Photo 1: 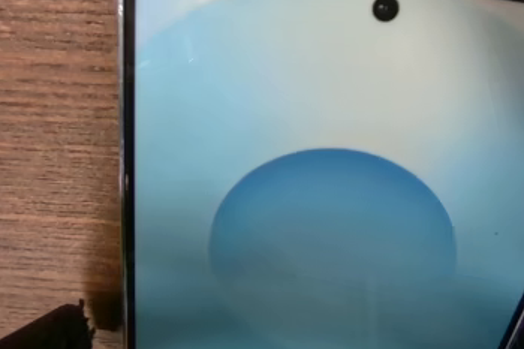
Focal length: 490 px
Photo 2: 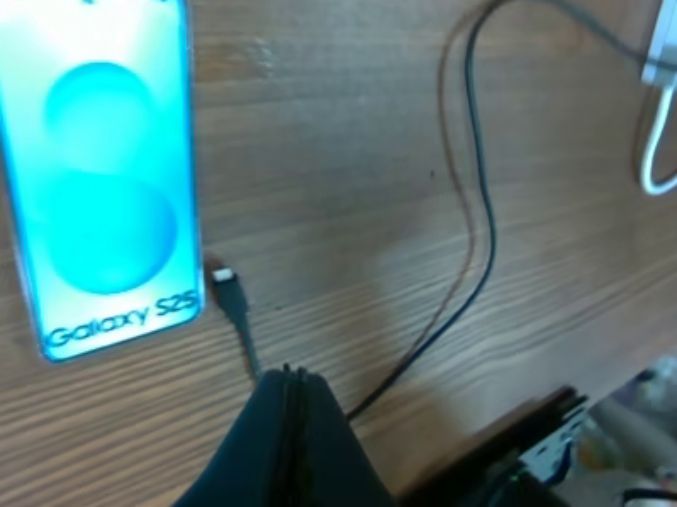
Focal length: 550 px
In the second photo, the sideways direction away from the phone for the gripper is right.
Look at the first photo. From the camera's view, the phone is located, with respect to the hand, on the right.
